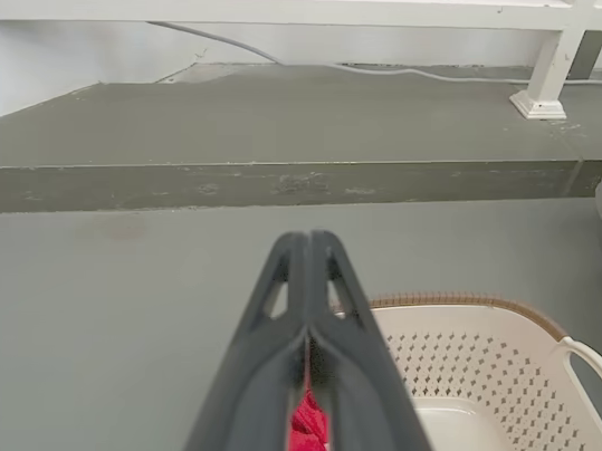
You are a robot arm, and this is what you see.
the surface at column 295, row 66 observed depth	0.99m
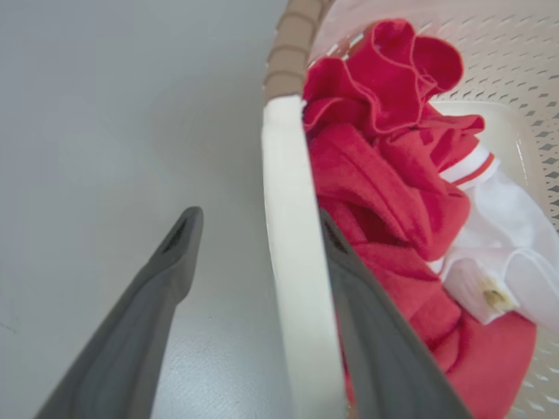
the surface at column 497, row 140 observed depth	0.23m
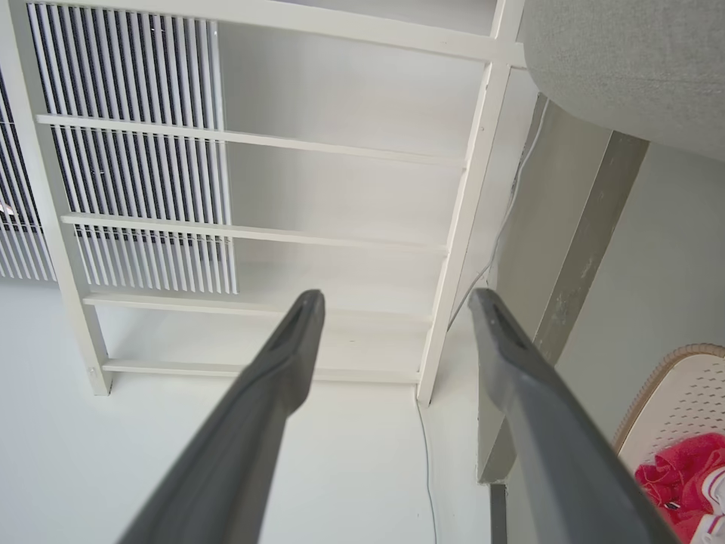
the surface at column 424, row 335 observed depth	1.07m
